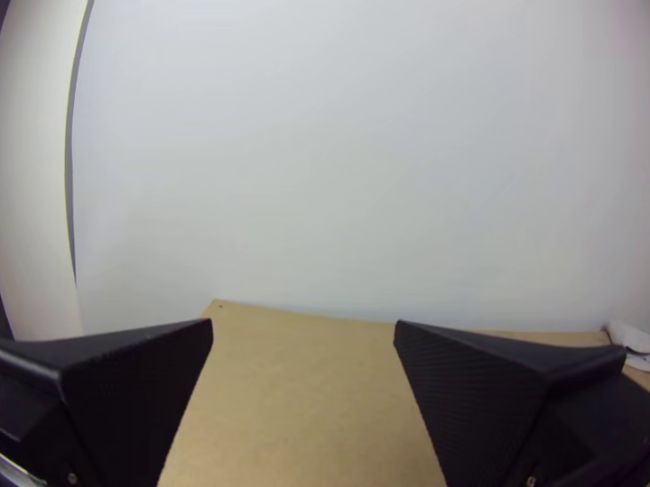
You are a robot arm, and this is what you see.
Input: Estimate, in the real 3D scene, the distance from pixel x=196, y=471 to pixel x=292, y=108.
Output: 52.6 cm.
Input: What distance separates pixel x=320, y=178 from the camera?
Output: 52.0 cm.
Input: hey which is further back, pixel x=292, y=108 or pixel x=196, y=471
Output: Pixel x=292, y=108.
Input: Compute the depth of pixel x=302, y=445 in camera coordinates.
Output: 28.7 cm.
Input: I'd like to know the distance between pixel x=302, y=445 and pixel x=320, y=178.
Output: 40.5 cm.
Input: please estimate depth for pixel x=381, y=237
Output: 54.6 cm.
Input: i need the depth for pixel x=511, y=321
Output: 58.9 cm.
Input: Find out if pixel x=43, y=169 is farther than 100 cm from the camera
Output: No.
